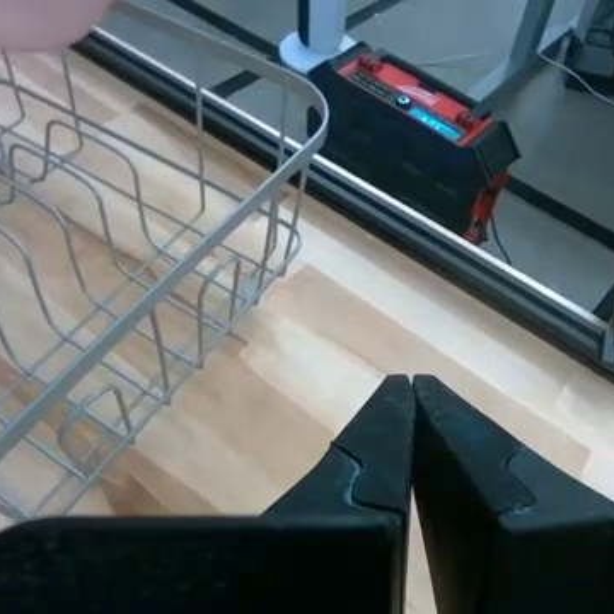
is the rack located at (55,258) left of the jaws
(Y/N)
Y
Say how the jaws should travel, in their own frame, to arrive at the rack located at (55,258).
22.9 cm left, 5.0 cm down, 26.9 cm forward
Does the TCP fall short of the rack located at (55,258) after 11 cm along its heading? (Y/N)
Y
